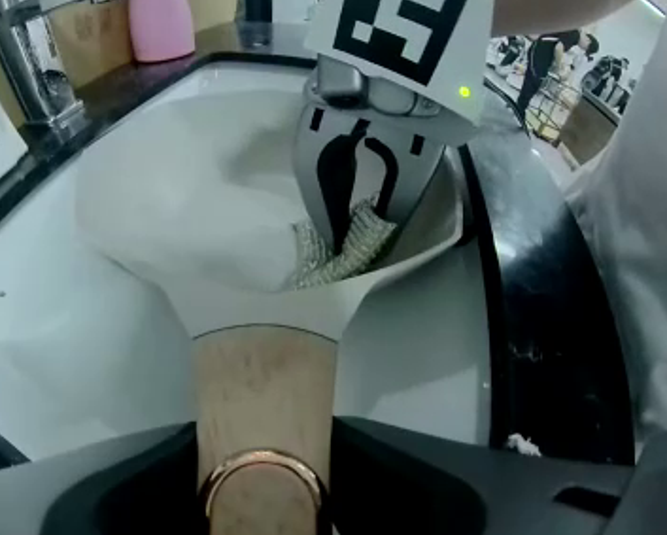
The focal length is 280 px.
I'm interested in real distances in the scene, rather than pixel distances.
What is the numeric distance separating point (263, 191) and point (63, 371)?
25.3 centimetres

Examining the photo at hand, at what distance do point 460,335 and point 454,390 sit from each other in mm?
33

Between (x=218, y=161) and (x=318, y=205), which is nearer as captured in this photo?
(x=318, y=205)

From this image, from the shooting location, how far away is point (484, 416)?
122mm

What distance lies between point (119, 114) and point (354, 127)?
0.213m

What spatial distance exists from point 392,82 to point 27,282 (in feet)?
0.893

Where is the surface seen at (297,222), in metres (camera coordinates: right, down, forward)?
(-0.035, -0.046, 0.286)

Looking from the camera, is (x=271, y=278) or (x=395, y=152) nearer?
(x=395, y=152)

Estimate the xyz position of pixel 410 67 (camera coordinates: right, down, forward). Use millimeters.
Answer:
(42, -96, 128)

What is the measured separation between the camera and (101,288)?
147 mm

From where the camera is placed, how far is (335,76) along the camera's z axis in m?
0.142

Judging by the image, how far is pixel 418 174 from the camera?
0.187 meters

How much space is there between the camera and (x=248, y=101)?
29.7 centimetres

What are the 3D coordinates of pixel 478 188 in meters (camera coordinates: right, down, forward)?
(0.101, -0.054, 0.194)

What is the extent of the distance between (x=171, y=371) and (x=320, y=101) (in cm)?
18.9

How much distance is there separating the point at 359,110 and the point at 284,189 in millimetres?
155

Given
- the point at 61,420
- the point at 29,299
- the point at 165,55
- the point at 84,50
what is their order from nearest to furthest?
the point at 61,420 → the point at 29,299 → the point at 84,50 → the point at 165,55

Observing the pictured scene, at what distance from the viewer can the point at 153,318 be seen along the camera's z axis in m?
0.147

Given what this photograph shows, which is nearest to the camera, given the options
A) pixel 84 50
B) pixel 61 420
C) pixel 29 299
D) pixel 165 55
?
pixel 61 420

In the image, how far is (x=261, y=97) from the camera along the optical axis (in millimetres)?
300

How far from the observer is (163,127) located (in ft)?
0.796

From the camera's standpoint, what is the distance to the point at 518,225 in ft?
0.569

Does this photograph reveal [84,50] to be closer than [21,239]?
No
